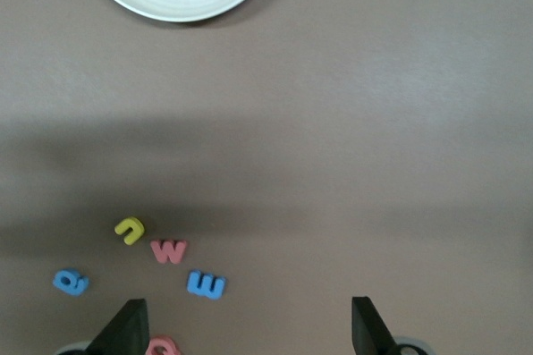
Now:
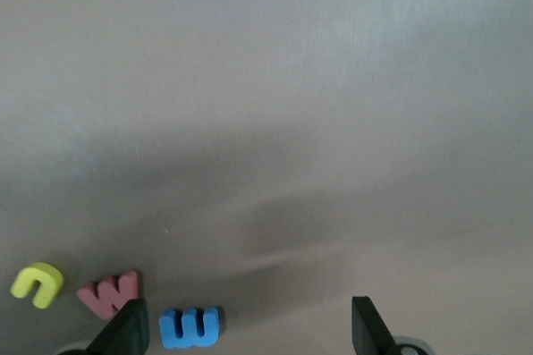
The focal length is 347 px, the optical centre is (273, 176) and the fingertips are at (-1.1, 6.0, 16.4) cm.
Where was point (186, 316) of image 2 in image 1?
[206, 277]
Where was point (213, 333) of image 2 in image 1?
[218, 292]
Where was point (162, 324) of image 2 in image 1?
[191, 277]
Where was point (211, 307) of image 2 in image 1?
[222, 276]
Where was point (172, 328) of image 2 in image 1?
[196, 281]
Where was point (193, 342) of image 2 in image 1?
[205, 294]
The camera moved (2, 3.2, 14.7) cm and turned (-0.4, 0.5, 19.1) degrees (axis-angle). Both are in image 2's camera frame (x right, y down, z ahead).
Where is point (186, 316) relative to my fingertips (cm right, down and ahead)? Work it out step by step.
Match in image 1: (206, 277)
Lens distortion: small
With the camera's turn undone = (206, 277) rotated by (0.4, -0.5, -19.1) degrees = (239, 291)
Disparity in x = 239 − 186 = 53 px
Pixels from centre = 239 − 273 = -34 px
Depth = (focal length × move right − pixels from centre × move ahead) ÷ disparity = (347 × 2 − (-34) × 14.7) ÷ 53 = (694 − (-499.8)) ÷ 53 = 1193.8 ÷ 53 = 22.5 cm
Right of the camera = (x − centre x) × depth ÷ focal length = (186 − 273) × 22.5 ÷ 347 = -5.6 cm
Down from the camera = (y − centre y) × depth ÷ focal length = (316 − 176) × 22.5 ÷ 347 = 9.1 cm
From the fingertips = (right, down, depth) − fingertips = (-5.6, 9.1, 22.5) − (-1.1, 6.0, 16.4) = (-4.5, 3.1, 6.1) cm
Between the fingers? no
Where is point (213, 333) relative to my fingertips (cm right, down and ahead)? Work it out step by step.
Match in image 1: (218, 292)
Lens distortion: small
With the camera's turn undone = (218, 292) rotated by (0.4, -0.5, -19.1) degrees = (256, 302)
Disparity in x = 256 − 213 = 43 px
Pixels from centre = 256 − 273 = -17 px
Depth = (focal length × move right − pixels from centre × move ahead) ÷ disparity = (347 × 2 − (-17) × 14.7) ÷ 43 = (694 − (-249.9)) ÷ 43 = 943.9 ÷ 43 = 22.0 cm
Right of the camera = (x − centre x) × depth ÷ focal length = (213 − 273) × 22.0 ÷ 347 = -3.8 cm
Down from the camera = (y − centre y) × depth ÷ focal length = (333 − 176) × 22.0 ÷ 347 = 10.0 cm
From the fingertips = (right, down, depth) − fingertips = (-3.8, 10.0, 22.0) − (-1.1, 6.0, 16.4) = (-2.7, 4.0, 5.6) cm
Between the fingers? no
